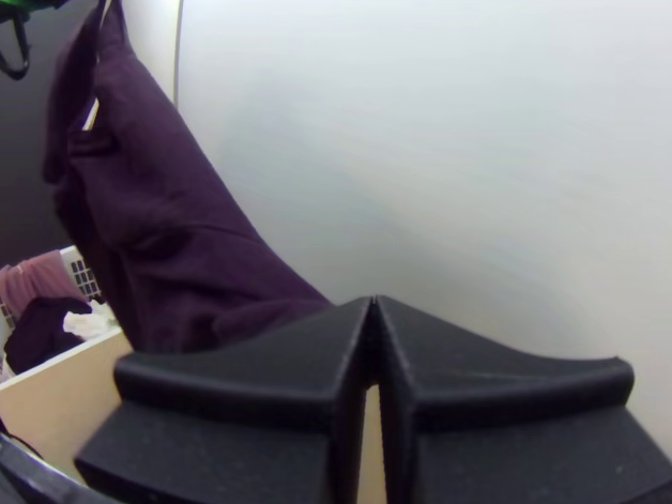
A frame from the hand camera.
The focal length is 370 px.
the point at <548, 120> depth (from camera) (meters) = 0.392
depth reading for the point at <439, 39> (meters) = 0.438
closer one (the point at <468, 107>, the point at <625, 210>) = point at <625, 210>
